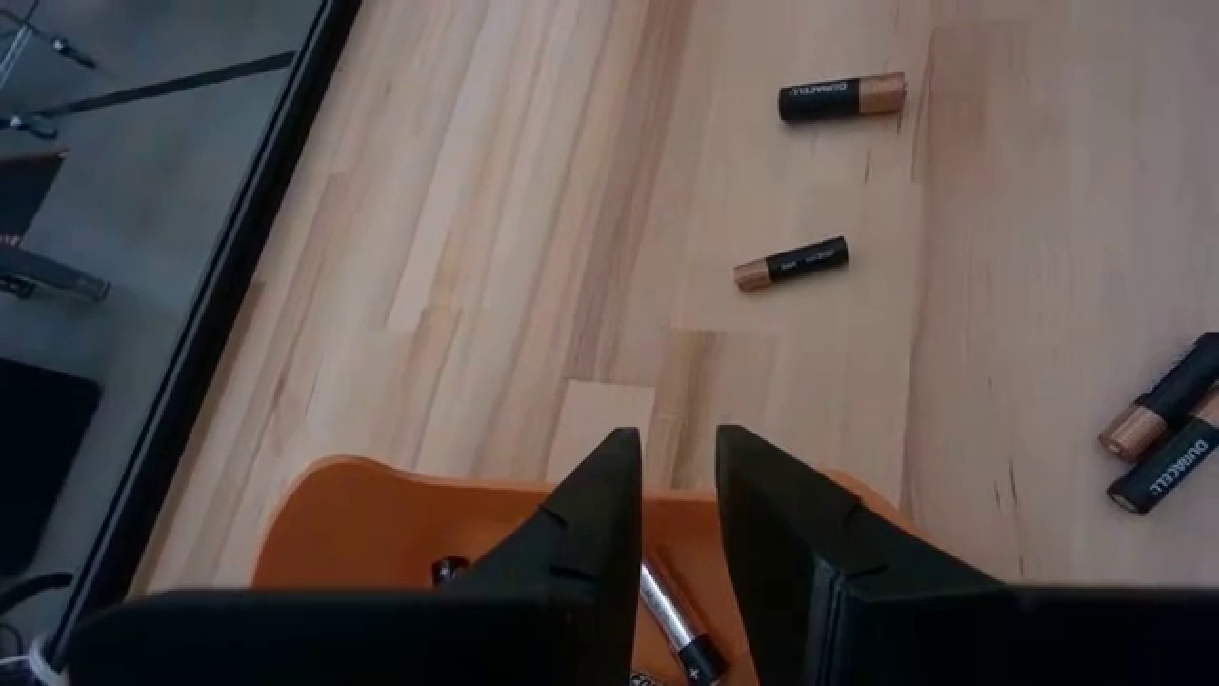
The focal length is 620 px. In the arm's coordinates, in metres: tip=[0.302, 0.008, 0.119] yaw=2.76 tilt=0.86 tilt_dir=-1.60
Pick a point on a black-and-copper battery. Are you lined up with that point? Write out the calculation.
Black-and-copper battery: pixel (861, 96)
Where the gripper would land if lowered straight down: (775, 545)
Offset right in the picture ≈ 0.056 m
Offset up in the picture ≈ 0.166 m
Picture right, in the arm's axes = (cos(yaw), sin(yaw)) = (cos(2.76), sin(2.76)) = (-0.928, 0.372)
Picture up, in the arm's axes = (-sin(yaw), cos(yaw)) = (-0.372, -0.928)
Move = offset right · picture right + offset up · picture up = 0.056 · (-0.928, 0.372) + 0.166 · (-0.372, -0.928) = (-0.114, -0.133) m
Goal = tip + move = (0.302, 0.008) + (-0.114, -0.133) = (0.188, -0.125) m
Length of the move = √((-0.114)² + (-0.133)²) = 0.175 m
Lined up (within 0.02 m)? 0.175 ≥ 0.02, so no
